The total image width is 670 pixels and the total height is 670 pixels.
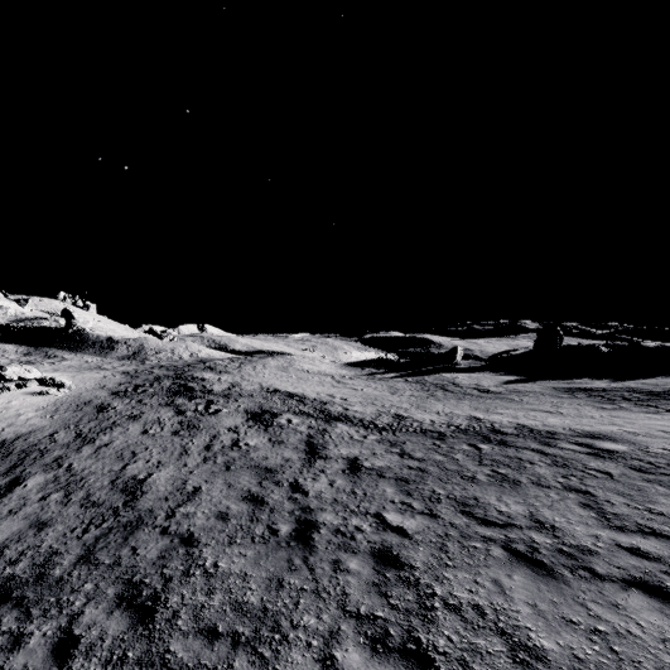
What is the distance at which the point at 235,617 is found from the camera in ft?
20.2

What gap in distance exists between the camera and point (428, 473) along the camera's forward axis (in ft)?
39.5

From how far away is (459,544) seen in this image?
8.00 meters

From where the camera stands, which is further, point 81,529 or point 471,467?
point 471,467

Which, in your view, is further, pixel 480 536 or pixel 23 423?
pixel 23 423

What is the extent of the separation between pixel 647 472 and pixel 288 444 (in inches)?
432

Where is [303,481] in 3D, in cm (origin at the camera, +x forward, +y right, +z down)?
(1162, -93, 413)

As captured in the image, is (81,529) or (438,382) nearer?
(81,529)

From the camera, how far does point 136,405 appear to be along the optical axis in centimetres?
2202

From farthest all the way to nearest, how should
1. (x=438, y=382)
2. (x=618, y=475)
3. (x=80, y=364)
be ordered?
(x=80, y=364), (x=438, y=382), (x=618, y=475)

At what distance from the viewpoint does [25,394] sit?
22.8 m

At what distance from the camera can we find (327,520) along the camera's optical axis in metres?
9.20

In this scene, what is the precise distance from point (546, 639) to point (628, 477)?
7642mm

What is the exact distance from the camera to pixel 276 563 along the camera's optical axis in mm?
7575

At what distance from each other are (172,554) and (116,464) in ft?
23.5

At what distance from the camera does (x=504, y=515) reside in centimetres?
917

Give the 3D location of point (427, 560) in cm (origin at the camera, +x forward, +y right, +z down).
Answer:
(748, 160, 399)

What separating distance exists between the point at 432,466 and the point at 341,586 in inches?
258

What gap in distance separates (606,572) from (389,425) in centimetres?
1178

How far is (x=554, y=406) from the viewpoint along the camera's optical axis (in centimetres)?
2364

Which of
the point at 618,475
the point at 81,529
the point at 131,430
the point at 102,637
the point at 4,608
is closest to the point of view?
the point at 102,637

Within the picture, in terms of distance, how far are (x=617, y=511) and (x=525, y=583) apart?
3979 mm

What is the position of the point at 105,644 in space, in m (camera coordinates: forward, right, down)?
(5.75, -3.25, 4.35)
